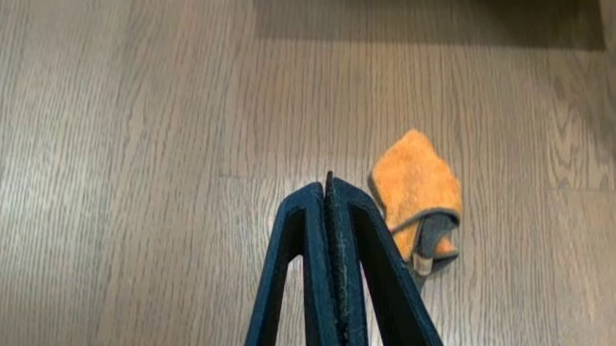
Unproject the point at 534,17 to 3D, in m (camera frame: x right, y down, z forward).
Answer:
(0.287, -0.198, 0.804)

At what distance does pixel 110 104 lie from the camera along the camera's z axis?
28.44 inches

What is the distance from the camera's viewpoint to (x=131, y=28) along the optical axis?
2.496 ft

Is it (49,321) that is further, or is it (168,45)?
(168,45)

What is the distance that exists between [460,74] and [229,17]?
296mm

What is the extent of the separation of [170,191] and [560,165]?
0.460 meters

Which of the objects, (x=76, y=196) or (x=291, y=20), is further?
(x=291, y=20)

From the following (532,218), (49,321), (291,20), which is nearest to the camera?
(49,321)

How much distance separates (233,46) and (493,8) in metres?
0.338

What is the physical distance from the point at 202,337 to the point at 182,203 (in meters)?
0.154

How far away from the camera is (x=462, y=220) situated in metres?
0.694

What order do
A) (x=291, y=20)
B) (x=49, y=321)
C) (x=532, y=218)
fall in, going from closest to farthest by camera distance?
(x=49, y=321) → (x=532, y=218) → (x=291, y=20)

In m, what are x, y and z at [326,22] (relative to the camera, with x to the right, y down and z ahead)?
(0.020, -0.189, 0.779)

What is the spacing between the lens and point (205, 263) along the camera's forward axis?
66.0 cm

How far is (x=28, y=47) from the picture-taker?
2.443ft

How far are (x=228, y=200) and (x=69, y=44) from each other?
0.288 metres

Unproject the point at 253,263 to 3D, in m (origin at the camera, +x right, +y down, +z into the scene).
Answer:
(-0.063, 0.100, 0.662)

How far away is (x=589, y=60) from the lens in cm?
78.6

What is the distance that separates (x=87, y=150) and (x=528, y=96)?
0.536 meters

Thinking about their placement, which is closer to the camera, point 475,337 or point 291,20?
point 475,337

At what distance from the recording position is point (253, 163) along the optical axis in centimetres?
70.5

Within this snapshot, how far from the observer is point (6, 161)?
0.690 m

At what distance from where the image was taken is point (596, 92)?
770mm
